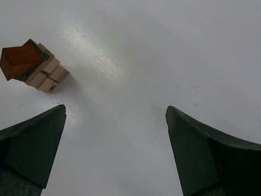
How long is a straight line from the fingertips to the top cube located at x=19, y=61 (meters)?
0.180m away.
